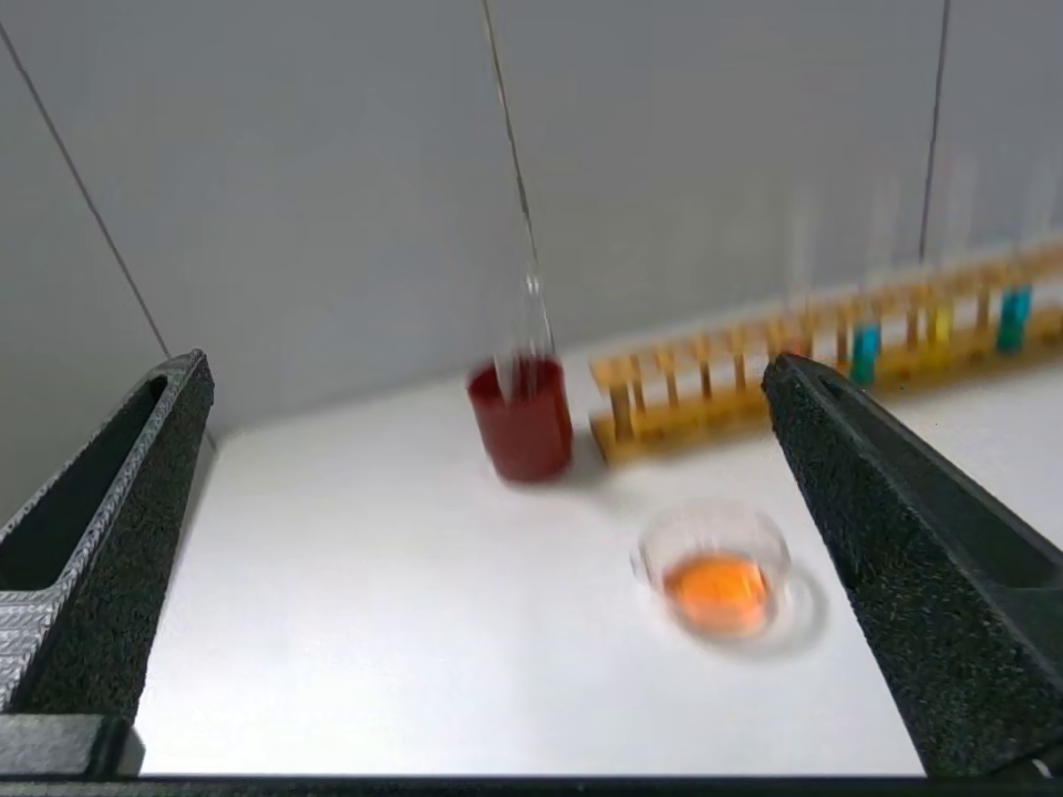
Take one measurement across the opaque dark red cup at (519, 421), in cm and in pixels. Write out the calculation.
Actual size ≈ 7.3 cm
Edge pixels: (479, 429), (568, 413)
Apparent size = √((568 - 479)² + (429 - 413)²) = 90 px
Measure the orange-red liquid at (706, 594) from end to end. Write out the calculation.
Actual size ≈ 6.0 cm
Edge pixels: (666, 594), (767, 594)
Apparent size = 767 - 666 = 101 px
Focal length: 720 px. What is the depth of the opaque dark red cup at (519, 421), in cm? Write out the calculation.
Depth = focal length × actual size / apparent size = 720 × 7.3 / 90 = 58.4 cm
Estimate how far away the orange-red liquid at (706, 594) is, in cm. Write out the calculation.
Depth = focal length × actual size / apparent size = 720 × 6.0 / 101 = 42.8 cm
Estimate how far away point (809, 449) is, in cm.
10.9
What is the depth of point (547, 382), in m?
0.62
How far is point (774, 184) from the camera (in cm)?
69.6
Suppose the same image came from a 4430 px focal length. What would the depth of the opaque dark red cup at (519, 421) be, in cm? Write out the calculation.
Depth = focal length × actual size / apparent size = 4430 × 7.3 / 90 = 359.3 cm
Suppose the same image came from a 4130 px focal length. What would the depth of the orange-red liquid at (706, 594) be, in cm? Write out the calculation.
Depth = focal length × actual size / apparent size = 4130 × 6.0 / 101 = 245.3 cm
